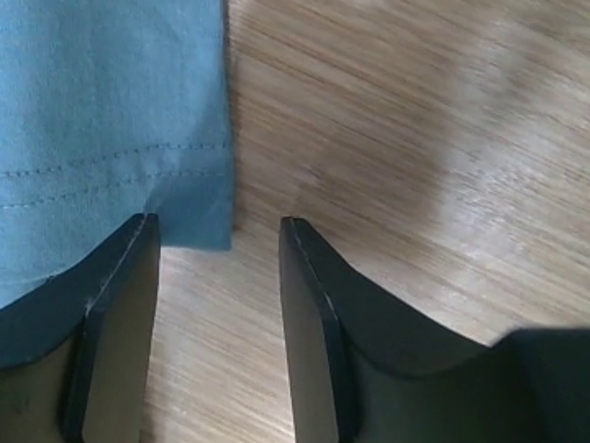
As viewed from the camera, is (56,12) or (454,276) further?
(454,276)

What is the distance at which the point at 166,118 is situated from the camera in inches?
5.46

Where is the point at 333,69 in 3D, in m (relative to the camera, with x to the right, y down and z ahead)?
(0.008, -0.033, 0.137)

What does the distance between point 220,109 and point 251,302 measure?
0.051m

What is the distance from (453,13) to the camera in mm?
129

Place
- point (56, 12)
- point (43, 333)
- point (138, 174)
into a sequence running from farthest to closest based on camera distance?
point (138, 174) > point (56, 12) > point (43, 333)

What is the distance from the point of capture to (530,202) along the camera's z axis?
144 mm

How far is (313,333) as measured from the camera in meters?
0.091

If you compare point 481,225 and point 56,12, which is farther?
point 481,225

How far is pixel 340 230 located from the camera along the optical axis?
5.99 inches

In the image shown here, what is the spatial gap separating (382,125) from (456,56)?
21mm

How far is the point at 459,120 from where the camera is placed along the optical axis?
0.138 metres

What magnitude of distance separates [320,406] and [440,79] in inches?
3.03

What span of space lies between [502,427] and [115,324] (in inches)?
2.50

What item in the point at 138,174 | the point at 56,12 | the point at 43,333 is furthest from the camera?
the point at 138,174

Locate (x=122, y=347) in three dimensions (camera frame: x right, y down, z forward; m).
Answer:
(-0.026, 0.019, 0.096)

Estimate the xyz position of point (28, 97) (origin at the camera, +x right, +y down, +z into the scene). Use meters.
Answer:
(-0.055, -0.026, 0.127)

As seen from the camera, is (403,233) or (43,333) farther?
(403,233)

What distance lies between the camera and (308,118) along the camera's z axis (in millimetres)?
142

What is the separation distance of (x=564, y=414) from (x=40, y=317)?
0.222 ft

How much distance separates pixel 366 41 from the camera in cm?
13.3

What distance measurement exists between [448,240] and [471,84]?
0.036 meters

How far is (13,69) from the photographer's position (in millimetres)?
124
